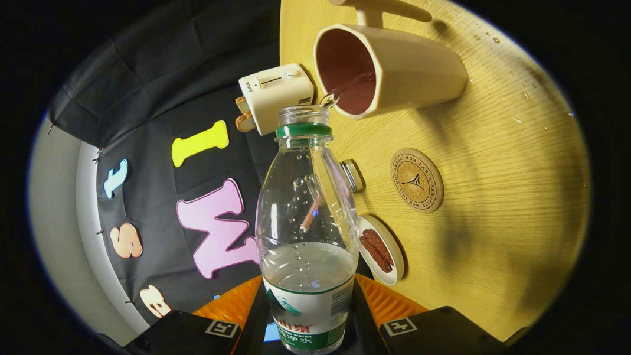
From where the picture was taken, the spot at (435,303) is about 24.2 cm away.
From where the picture was taken, the cream cup @ (384,69) is about 8.2 cm away.
From where the picture was taken, the cream toaster @ (277,96) is about 37.6 cm away.
From where the picture was taken, the round cork coaster @ (417,179) is about 23.3 cm away.
From where the picture was taken, the spot at (337,180) is about 9.9 cm away.
From where the picture was taken, the spot at (422,199) is about 23.4 cm away.
The nearer to the camera, of the spot at (437,313) and the spot at (383,175), is the spot at (437,313).
